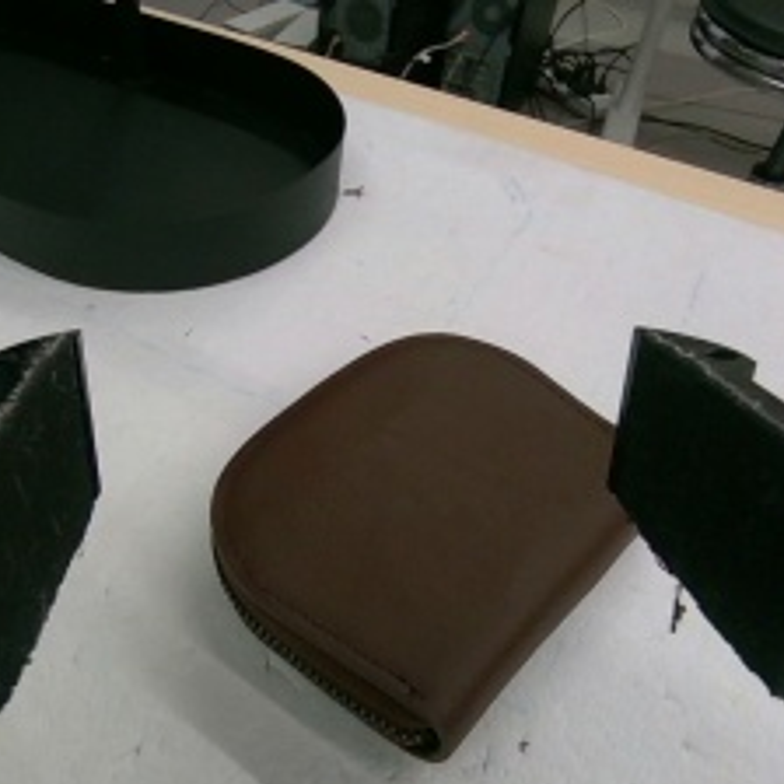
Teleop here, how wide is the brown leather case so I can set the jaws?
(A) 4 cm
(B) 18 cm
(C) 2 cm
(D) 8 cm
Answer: (D)
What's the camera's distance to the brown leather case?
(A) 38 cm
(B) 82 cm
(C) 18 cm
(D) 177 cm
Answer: (C)
